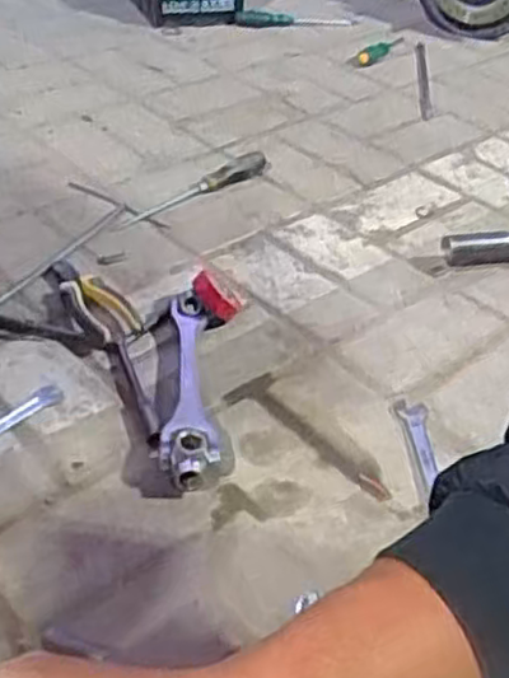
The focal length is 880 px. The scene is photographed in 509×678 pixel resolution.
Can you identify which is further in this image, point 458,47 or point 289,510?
point 458,47

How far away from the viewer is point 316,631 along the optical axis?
33.8cm

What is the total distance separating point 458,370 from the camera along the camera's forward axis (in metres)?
0.86

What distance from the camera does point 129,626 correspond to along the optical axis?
624mm

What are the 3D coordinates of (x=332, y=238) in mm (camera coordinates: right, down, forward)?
(92, -119, 1025)

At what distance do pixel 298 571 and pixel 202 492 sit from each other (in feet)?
0.34

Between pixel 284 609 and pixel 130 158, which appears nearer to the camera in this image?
pixel 284 609

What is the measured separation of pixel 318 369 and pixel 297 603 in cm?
26.0

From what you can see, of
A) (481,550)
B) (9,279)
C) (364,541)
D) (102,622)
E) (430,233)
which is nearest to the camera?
(481,550)

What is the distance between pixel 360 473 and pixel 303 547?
9.3 centimetres

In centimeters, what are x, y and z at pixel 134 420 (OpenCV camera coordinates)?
(-10.5, 7.0, 77.8)

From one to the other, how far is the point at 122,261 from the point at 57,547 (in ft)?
1.22

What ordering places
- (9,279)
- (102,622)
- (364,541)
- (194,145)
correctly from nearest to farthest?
1. (102,622)
2. (364,541)
3. (9,279)
4. (194,145)

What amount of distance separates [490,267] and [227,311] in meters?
0.33

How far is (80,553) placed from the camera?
0.66m

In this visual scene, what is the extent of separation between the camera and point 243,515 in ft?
2.31

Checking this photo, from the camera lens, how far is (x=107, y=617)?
24.67 inches

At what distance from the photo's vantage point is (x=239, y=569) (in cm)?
66.7

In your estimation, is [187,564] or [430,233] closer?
[187,564]

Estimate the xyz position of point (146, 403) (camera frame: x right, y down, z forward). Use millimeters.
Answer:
(-96, 57, 795)

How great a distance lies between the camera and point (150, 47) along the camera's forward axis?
1.45 meters

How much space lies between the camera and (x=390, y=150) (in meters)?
1.21

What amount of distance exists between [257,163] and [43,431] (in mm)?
519
